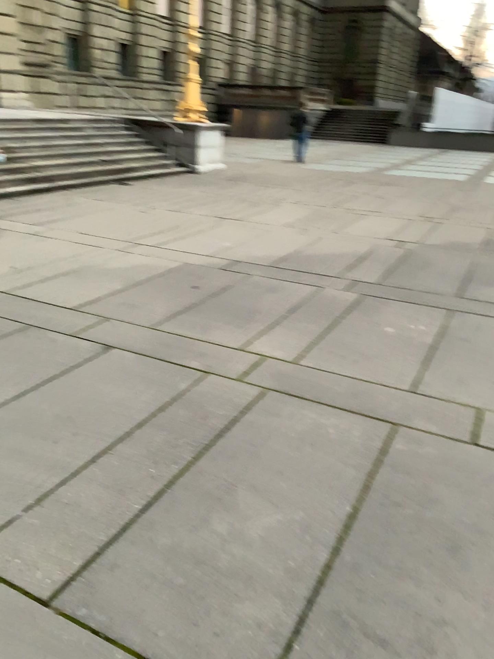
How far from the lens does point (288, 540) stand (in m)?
2.03

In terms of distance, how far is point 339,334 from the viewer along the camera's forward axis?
3.94m

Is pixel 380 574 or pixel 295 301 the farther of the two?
pixel 295 301

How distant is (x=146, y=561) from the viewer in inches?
75.0

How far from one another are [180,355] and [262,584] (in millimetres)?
1859

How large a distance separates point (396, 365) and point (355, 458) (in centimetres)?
112

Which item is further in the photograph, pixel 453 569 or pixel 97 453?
pixel 97 453

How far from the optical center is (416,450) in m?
2.62

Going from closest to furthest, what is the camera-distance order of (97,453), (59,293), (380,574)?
(380,574), (97,453), (59,293)

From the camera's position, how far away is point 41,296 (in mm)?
4414

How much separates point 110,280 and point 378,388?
106 inches

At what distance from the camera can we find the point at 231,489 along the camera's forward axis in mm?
2293

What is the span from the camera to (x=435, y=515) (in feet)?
7.21

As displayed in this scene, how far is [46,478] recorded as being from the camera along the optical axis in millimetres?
2295

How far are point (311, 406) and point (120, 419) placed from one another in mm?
1012

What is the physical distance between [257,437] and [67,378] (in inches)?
47.8

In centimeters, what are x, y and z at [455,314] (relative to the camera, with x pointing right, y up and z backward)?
(171, 7, -445)

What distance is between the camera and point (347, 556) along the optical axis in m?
1.98

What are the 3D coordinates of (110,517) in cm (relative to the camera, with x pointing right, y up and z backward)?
(-52, -75, -210)

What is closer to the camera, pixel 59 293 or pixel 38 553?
pixel 38 553

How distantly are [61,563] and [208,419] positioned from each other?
3.54 feet

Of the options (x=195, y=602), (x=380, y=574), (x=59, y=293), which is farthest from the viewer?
(x=59, y=293)

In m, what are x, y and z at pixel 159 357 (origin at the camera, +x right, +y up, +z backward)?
(-0.55, -0.23, -3.46)
